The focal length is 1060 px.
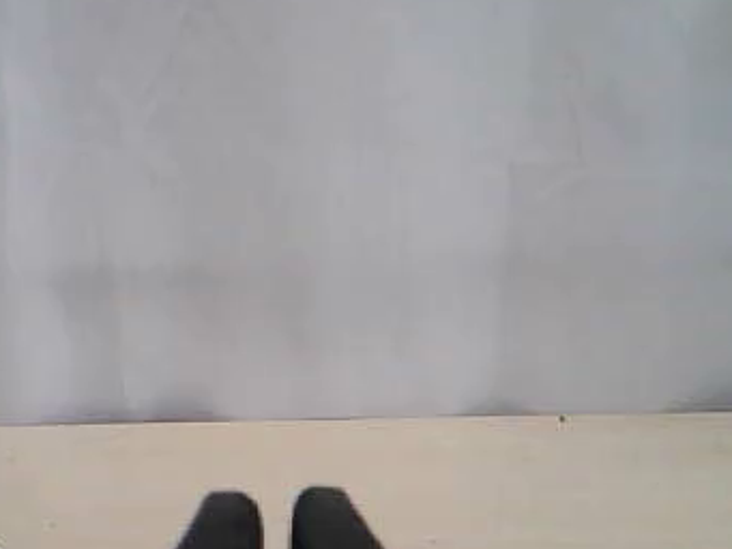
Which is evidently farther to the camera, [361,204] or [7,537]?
[361,204]

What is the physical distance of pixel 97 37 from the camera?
650 mm

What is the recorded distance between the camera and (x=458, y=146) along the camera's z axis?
0.685 meters

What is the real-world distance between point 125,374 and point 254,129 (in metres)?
0.199

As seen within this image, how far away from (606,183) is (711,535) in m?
0.226

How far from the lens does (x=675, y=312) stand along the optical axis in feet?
2.393

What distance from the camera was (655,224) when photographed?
709 mm

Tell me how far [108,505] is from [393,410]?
21.7cm

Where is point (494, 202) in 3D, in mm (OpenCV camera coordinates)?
(82, -46, 699)

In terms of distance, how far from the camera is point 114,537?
58.8cm

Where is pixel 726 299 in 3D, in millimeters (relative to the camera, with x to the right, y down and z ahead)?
(233, 17, 728)

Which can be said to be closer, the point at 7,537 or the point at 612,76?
the point at 7,537

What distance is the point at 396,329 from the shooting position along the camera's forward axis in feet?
2.377

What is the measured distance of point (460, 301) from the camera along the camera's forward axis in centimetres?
72.0

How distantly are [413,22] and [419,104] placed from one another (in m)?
0.050

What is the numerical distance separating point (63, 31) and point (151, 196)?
0.117 m

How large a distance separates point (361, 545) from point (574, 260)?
0.630m

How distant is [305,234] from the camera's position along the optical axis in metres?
0.700

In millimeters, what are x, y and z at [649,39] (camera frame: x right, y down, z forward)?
(167, -140, 668)

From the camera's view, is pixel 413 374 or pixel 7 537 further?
pixel 413 374

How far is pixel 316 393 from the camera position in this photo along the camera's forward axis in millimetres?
738
